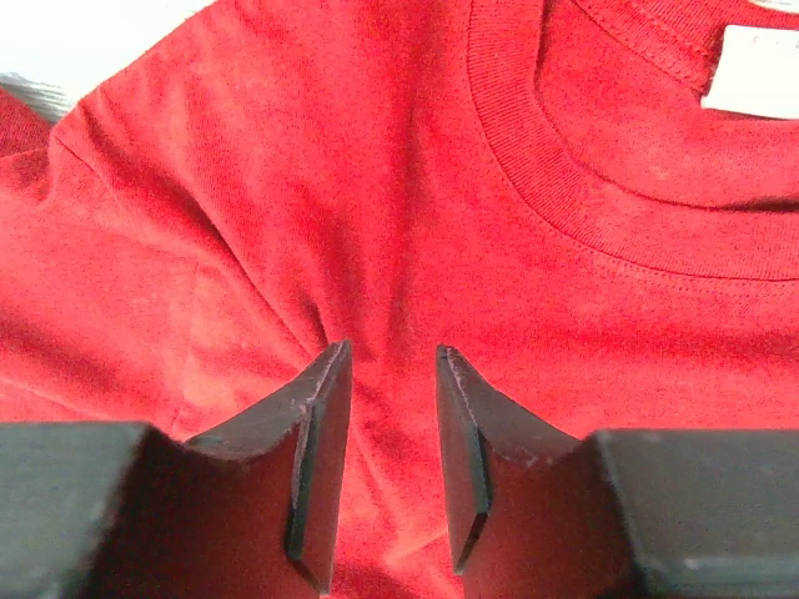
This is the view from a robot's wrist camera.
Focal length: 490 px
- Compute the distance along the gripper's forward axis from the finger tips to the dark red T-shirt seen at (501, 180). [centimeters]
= 3.9
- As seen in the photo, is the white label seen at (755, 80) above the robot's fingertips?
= yes
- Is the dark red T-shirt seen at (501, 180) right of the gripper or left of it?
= right
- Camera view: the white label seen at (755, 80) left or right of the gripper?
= right
